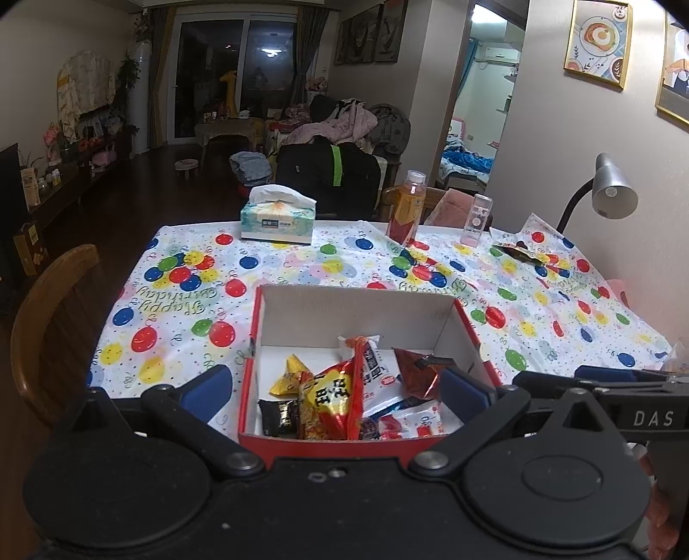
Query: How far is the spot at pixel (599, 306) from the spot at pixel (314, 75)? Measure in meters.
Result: 4.86 m
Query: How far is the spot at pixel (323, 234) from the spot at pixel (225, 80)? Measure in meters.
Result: 4.59 m
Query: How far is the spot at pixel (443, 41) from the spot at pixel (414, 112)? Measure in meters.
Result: 0.64 m
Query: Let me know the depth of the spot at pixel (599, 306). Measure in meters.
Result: 0.68 m
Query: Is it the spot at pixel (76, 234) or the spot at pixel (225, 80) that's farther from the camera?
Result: The spot at pixel (225, 80)
